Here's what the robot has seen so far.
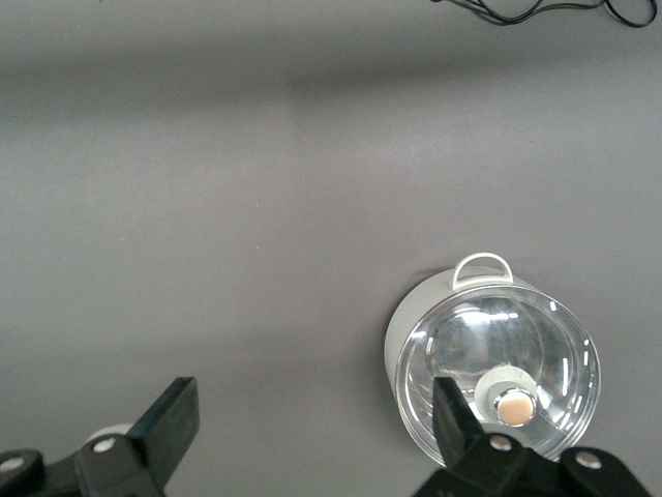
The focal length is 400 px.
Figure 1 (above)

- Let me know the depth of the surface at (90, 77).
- approx. 57.4cm
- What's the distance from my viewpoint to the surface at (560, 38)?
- approx. 54.8cm
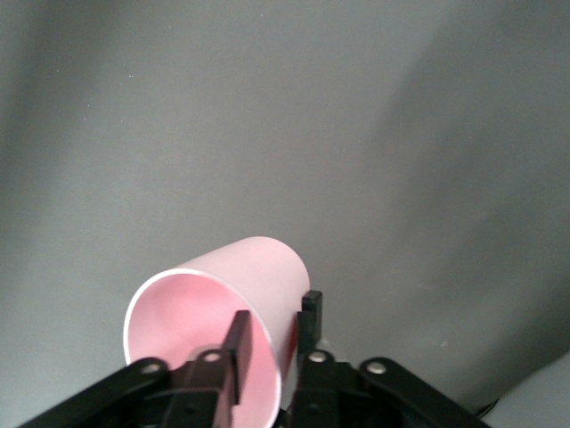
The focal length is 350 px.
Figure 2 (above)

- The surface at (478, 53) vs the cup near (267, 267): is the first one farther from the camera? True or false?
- true
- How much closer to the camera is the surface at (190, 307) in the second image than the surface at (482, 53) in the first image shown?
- 35.3cm
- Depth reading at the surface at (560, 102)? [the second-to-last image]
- approx. 55.7cm
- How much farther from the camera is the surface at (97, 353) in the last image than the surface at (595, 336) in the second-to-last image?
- 11.7cm
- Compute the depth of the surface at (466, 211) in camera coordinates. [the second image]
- approx. 56.9cm
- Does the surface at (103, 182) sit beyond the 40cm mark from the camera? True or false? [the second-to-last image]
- true
